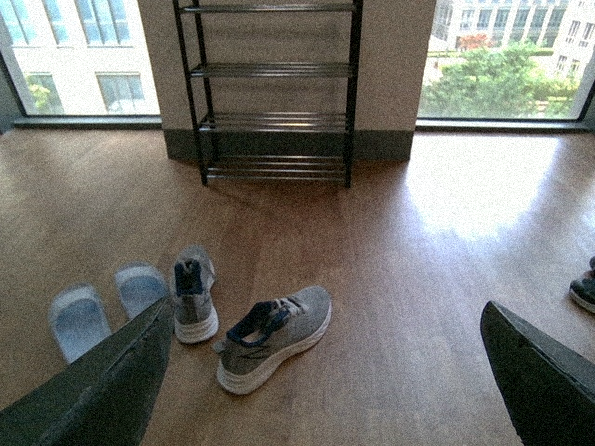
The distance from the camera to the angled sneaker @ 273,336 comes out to sixty-three centimetres.
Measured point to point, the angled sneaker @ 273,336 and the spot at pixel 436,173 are ninety-five centimetres apart.
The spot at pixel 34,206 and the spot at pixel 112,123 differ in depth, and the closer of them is the spot at pixel 34,206.
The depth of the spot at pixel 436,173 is one hundred thirty-one centimetres.
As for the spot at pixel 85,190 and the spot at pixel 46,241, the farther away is the spot at pixel 85,190.
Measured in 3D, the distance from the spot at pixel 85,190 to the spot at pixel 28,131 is eighty-two centimetres.
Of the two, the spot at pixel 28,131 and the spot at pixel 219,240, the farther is the spot at pixel 28,131.
